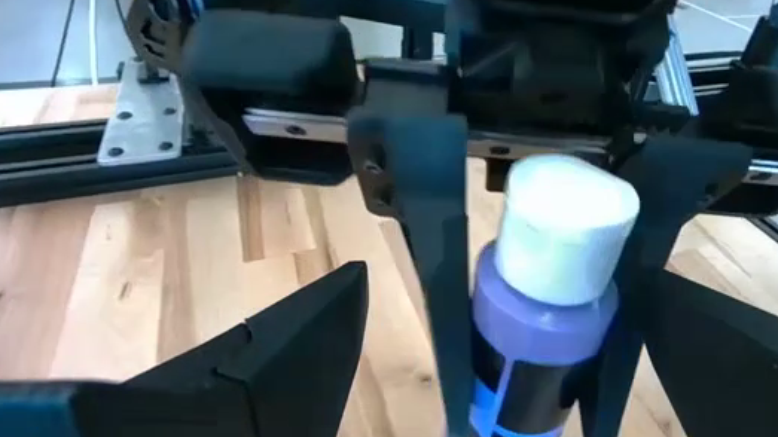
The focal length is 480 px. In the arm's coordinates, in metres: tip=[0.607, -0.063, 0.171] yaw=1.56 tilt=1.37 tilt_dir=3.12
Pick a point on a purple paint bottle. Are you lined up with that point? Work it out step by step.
Purple paint bottle: pixel (533, 317)
Where the gripper would land if it went straight down: (504, 283)
Error right in the picture ≈ 0.005 m
Error up in the picture ≈ -0.012 m
Picture right, in the arm's axes = (cos(yaw), sin(yaw)) = (cos(1.56), sin(1.56)) = (0.011, 1.000)
Picture up, in the arm's axes = (-sin(yaw), cos(yaw)) = (-1.000, 0.011)
Move = error right × picture right + error up × picture up = 0.005 × (0.011, 1.000) + (-0.012) × (-1.000, 0.011) = (0.012, 0.005) m
New position = tip + move = (0.607, -0.063) + (0.012, 0.005) = (0.619, -0.058) m
Length of the move = √(0.012² + 0.005²) = 0.013 m
Lined up (within 0.02 m)? 0.013 < 0.02, so yes
